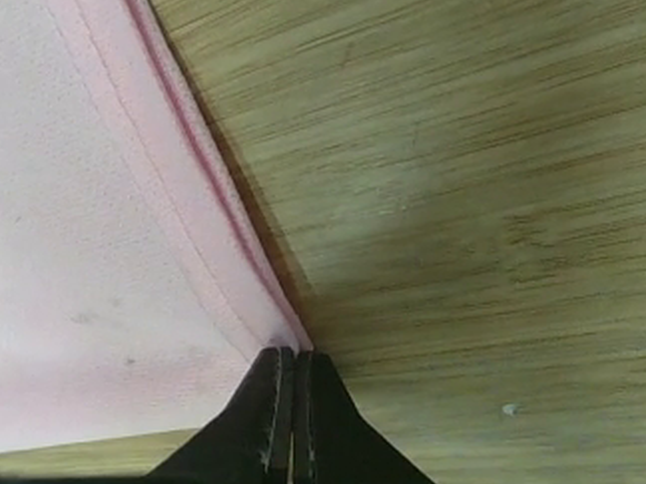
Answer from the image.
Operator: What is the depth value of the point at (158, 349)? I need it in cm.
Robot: About 16.3 centimetres
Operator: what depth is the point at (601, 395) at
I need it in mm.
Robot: About 128 millimetres
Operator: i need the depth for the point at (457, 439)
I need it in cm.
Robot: About 14.4 centimetres
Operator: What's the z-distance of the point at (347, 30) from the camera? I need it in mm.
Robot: About 121 millimetres
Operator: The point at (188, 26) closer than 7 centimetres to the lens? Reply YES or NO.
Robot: NO
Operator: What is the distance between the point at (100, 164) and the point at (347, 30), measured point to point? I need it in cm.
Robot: About 5.8 centimetres
